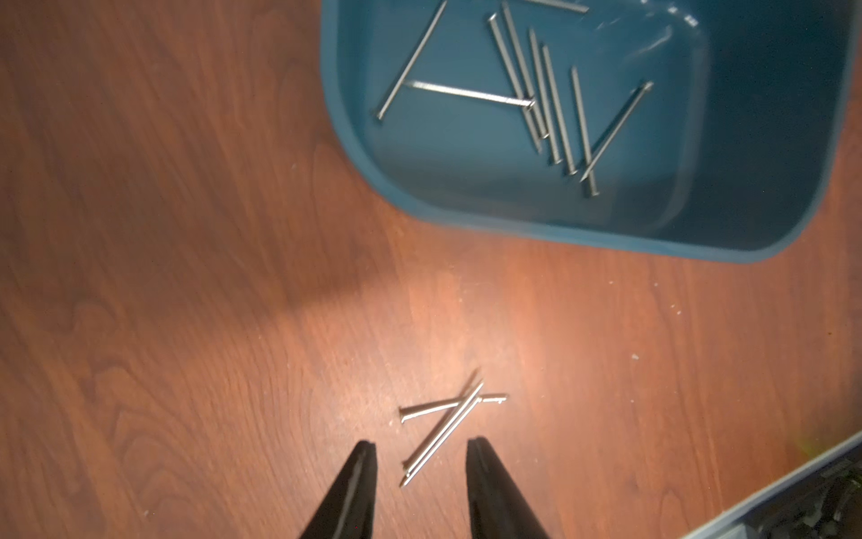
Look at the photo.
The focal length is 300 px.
In 3D, how far are the fingertips from the stored nails @ (x=556, y=103)? Roughly is fine. -> 202 millimetres.
Moving forward 100 millimetres along where it's aimed, does the hand stay short of the loose nails @ (x=448, y=428)? Reply YES or NO. -> NO.
By how much, and which way, is the loose nails @ (x=448, y=428) off to the side of the gripper? Roughly is fine. -> 15 millimetres to the right.
